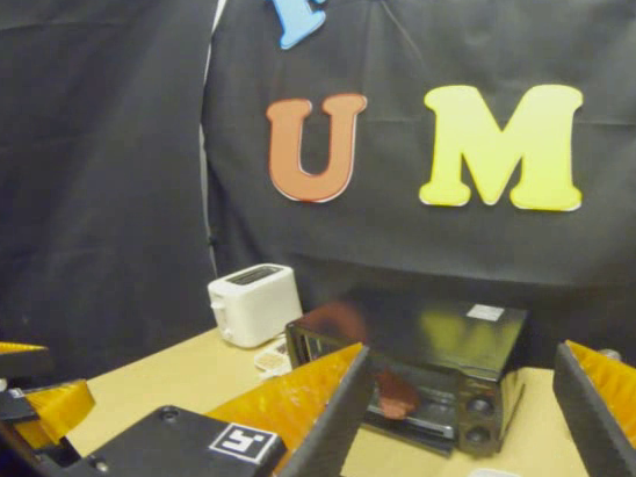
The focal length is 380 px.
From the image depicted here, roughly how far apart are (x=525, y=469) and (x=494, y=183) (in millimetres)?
609

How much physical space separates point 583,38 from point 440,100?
35.9 centimetres

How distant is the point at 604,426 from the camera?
65 millimetres

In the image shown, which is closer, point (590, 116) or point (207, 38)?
point (590, 116)

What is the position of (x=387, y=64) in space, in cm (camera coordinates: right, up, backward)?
(13.8, 47.2, -79.9)

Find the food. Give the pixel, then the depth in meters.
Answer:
[397,392], 0.537 meters

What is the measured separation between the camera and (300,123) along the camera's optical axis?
972 millimetres

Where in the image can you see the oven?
[459, 361]

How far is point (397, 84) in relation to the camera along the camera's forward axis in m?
0.790

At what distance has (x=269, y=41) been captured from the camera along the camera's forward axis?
3.387 feet

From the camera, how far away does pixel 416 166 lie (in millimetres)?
787

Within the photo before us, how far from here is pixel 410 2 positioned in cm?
73.9

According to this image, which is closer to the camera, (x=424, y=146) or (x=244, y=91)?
(x=424, y=146)

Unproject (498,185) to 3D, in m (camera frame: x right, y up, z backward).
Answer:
(0.363, 0.123, -0.684)

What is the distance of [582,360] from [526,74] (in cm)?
74.6

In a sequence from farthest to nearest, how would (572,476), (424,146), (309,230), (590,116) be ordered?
(309,230), (424,146), (590,116), (572,476)

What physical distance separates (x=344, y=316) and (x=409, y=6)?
816 mm

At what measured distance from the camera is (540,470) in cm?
34.3

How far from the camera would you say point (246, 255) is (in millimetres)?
1183
